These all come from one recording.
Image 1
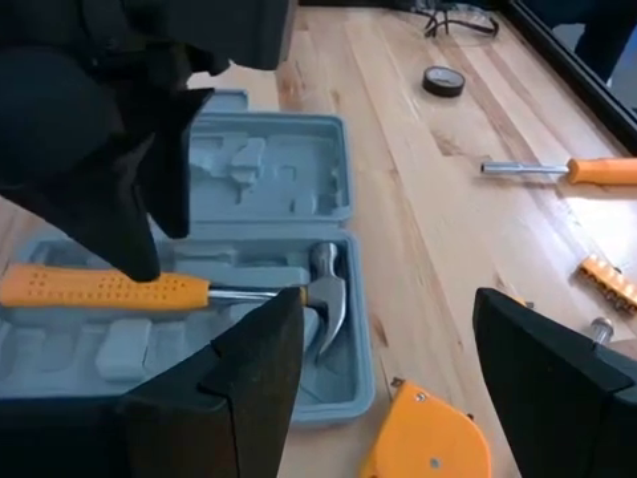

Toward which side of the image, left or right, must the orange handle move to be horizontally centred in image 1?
right

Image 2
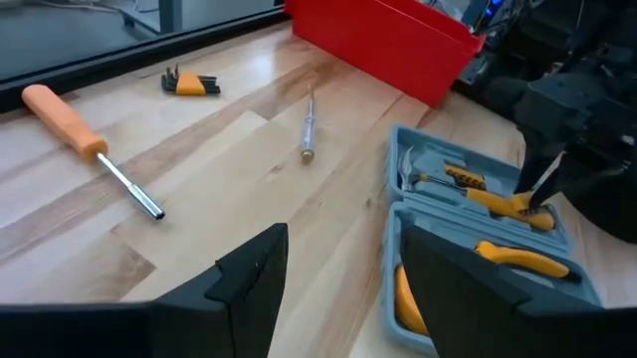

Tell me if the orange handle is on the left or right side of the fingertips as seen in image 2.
left

